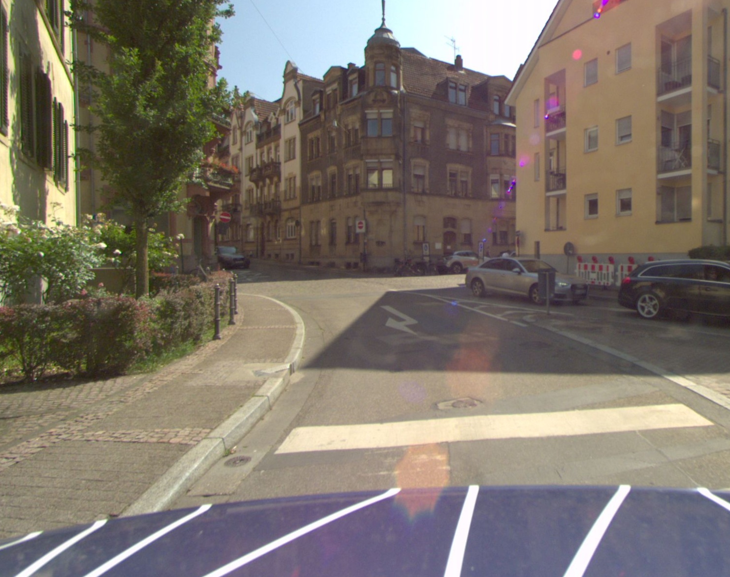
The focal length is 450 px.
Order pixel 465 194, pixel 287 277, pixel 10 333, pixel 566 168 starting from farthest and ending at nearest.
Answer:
pixel 465 194, pixel 287 277, pixel 566 168, pixel 10 333

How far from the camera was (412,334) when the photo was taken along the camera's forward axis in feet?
30.6

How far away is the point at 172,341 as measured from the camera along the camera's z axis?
6.74 metres

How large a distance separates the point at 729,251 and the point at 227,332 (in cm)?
1365

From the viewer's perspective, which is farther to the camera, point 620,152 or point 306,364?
point 620,152

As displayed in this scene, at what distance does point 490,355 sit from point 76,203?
46.5 feet

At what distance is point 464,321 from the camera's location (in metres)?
10.6

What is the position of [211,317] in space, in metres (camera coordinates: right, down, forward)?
(-2.46, 0.47, 8.54)

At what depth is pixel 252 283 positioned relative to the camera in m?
24.3

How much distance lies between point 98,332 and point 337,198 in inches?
1156

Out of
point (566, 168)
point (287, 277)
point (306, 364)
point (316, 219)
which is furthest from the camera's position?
point (316, 219)

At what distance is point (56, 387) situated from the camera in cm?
597

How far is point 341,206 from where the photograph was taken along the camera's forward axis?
112 feet

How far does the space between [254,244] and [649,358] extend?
4568cm

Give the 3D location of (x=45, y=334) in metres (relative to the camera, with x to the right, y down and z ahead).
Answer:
(-3.20, 0.46, 5.69)

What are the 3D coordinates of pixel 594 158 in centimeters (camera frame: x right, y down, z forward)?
(930, -526, 1626)

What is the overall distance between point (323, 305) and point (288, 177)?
29.2 meters

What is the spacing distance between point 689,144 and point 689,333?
436 inches

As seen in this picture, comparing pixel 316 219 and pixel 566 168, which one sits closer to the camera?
pixel 566 168

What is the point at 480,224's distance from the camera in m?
32.8

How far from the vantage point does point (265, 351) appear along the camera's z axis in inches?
311

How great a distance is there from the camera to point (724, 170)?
12.5m

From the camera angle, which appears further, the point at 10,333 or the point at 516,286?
the point at 516,286
